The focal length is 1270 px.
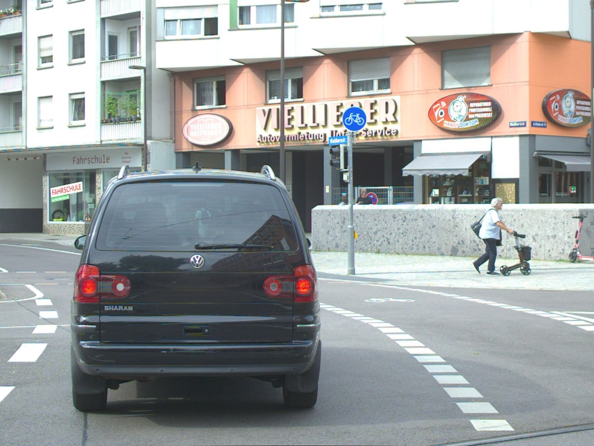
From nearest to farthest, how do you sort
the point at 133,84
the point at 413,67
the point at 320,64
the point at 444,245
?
the point at 444,245
the point at 413,67
the point at 320,64
the point at 133,84

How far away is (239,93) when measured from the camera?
171 ft

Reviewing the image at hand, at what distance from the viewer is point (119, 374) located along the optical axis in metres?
8.02

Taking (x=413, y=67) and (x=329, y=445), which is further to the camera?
(x=413, y=67)

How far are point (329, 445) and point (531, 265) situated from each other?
2127 cm

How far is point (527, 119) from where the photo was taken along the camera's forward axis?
42.2 meters

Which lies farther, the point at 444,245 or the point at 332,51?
the point at 332,51

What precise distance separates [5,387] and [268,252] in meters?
3.13

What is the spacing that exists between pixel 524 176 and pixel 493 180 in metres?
1.37

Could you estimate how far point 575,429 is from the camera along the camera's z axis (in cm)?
871

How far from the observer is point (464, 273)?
2936 centimetres

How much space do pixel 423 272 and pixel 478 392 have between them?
64.2 ft

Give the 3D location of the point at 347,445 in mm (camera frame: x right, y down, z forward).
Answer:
(318, 1388, 8004)

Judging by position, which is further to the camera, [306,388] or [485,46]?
[485,46]

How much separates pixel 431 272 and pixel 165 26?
27.8 metres

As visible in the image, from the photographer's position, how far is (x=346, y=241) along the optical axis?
38425mm

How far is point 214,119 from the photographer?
174 feet

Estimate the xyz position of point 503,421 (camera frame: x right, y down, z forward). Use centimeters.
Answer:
(145, 138, 895)

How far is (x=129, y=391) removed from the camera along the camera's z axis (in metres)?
8.87

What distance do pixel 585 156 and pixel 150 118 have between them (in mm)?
19473

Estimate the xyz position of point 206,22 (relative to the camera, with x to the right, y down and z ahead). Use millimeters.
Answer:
(-3719, -8190, 52423)

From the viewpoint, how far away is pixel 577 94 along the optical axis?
141ft

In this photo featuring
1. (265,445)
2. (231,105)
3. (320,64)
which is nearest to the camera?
(265,445)
